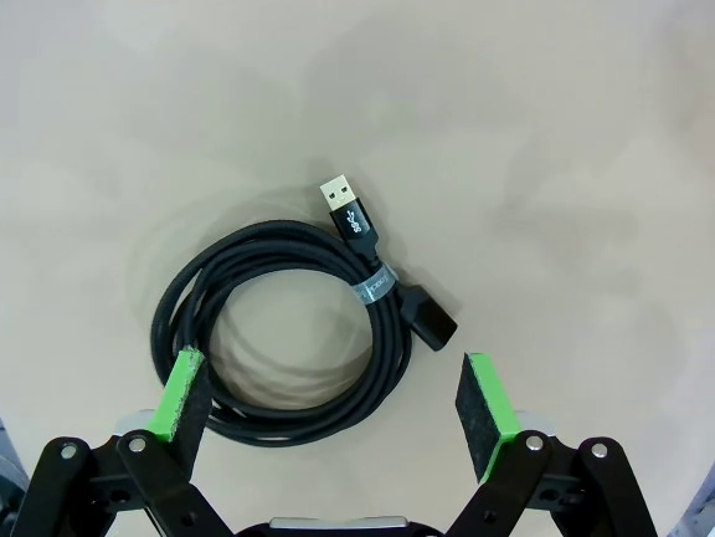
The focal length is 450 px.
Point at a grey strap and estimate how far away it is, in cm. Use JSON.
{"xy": [382, 281], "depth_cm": 19.7}
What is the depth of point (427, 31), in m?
0.181
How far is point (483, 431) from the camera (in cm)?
10.6
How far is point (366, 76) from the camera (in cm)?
18.9
